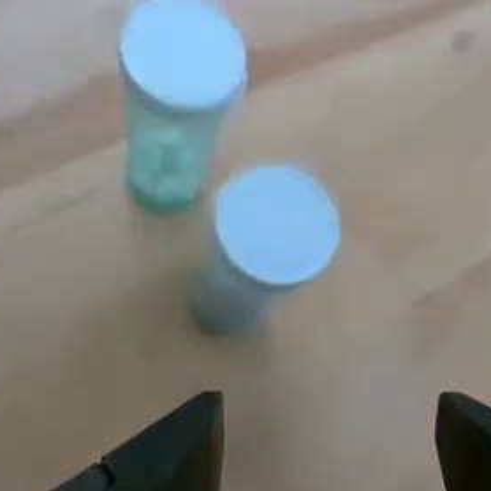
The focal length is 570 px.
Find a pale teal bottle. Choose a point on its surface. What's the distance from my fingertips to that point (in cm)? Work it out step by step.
Where the fingertips would meet: pixel (341, 420), depth: about 11.0 cm
Pale teal bottle: pixel (182, 51), depth: about 11.9 cm
Forward = object depth - fingertip depth = 11.9 - 11.0 = 0.9 cm
Right of the fingertips: about -3.2 cm
Down from the fingertips: about -7.6 cm
Straight-line distance = sqrt(forward^2 + right^2 + down^2) = sqrt(0.9^2 + (-3.2)^2 + (-7.6)^2) = 8.3 cm
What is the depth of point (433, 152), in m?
0.206
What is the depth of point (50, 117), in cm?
16.8
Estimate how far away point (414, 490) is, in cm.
17.5
